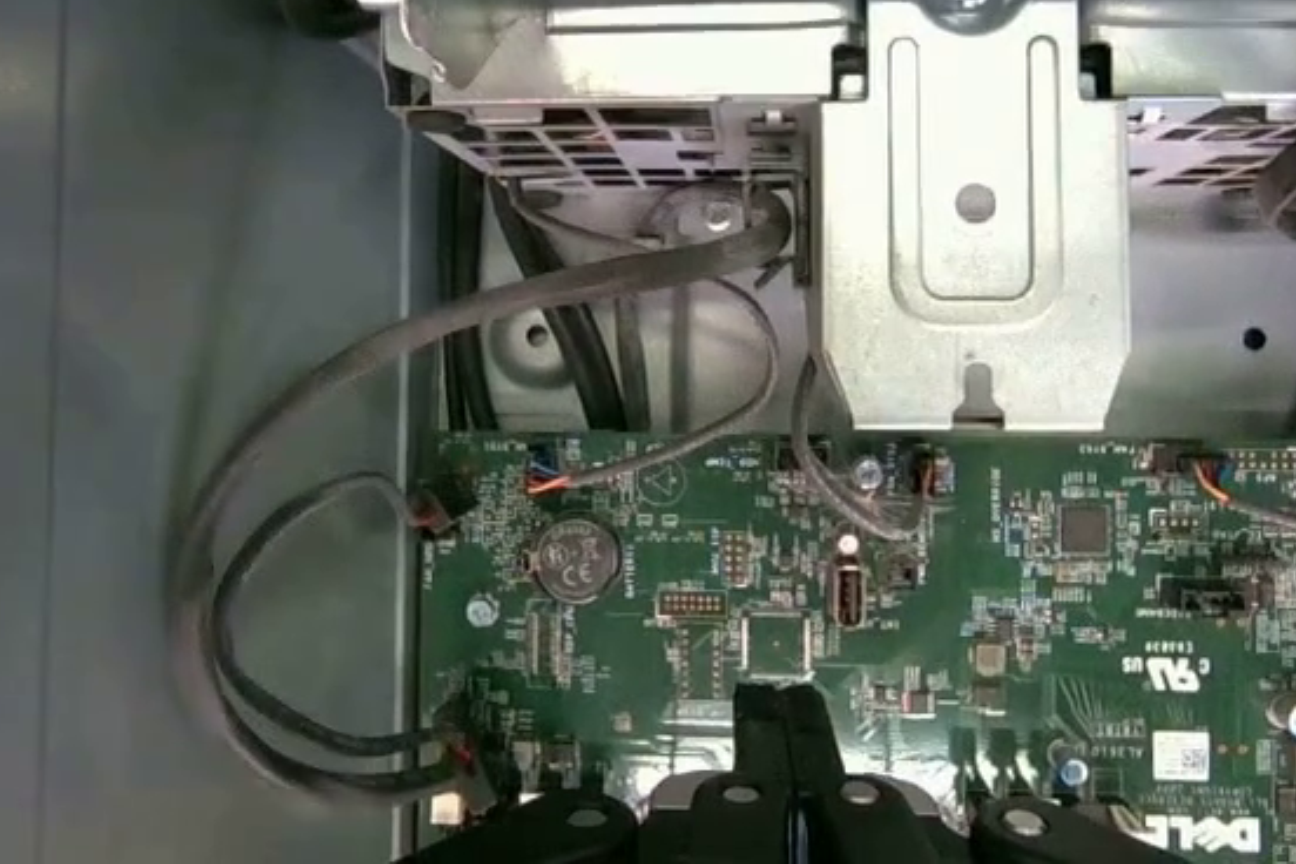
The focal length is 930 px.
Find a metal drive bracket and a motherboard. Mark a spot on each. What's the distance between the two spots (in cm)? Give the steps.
Metal drive bracket: at (973, 181), depth: about 14.5 cm
Motherboard: at (1083, 635), depth: about 22.1 cm
Gap in the image plane: about 11.0 cm
Depth gap = 22.1 - 14.5 = 7.6 cm
Total distance = sqrt(gap in the image plane^2 + depth gap^2) = sqrt(11.0^2 + 7.6^2) = 13.4 cm
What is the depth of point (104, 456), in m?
0.123
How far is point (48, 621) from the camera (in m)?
0.112
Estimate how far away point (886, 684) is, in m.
0.223
